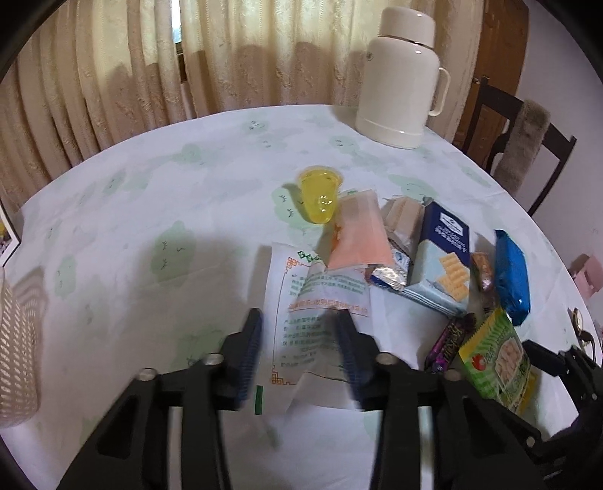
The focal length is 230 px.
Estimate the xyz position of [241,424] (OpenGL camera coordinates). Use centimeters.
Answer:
(-3.4, -9.8, -10.6)

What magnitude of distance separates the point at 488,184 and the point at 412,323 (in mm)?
333

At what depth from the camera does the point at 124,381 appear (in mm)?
110

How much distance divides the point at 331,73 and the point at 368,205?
0.78m

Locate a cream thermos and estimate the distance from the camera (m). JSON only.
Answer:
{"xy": [401, 79], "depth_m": 0.238}

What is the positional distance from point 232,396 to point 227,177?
236 mm

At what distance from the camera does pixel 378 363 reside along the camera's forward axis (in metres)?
0.07

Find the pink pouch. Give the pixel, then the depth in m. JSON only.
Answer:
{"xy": [358, 238], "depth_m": 0.167}

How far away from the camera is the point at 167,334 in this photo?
0.14m

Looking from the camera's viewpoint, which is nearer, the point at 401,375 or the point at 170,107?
the point at 401,375

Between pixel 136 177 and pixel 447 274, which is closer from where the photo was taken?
pixel 447 274

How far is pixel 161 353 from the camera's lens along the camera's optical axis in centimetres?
12.8

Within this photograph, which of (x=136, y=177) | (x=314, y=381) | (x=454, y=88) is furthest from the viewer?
(x=454, y=88)

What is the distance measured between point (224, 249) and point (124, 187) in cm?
20.7

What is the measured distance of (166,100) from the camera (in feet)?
1.73

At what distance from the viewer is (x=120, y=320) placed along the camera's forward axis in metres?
0.14

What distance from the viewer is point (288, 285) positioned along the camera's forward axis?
0.515 ft

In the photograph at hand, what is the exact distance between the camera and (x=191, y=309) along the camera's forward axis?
0.494 ft

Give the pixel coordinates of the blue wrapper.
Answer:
(511,275)

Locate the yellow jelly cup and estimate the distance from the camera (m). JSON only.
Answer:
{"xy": [320, 196], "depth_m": 0.199}

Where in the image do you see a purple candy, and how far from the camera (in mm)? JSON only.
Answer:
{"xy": [450, 339], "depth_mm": 129}

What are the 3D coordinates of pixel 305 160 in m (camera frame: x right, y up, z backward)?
(0.007, 0.120, -0.273)

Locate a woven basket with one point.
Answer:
[17,347]
